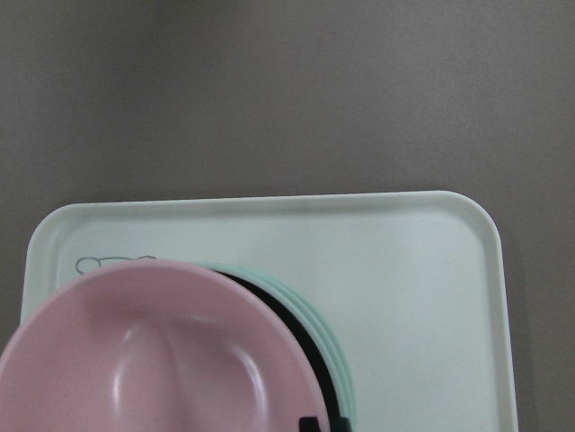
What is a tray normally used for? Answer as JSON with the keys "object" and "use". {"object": "tray", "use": "carrying or serving food and dishes"}
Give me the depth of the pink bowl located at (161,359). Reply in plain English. Depth: 21.8cm.
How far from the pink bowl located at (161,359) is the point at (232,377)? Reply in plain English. They're about 3.8cm apart.
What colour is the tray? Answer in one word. White
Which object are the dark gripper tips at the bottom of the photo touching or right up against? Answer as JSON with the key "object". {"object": "pink bowl"}
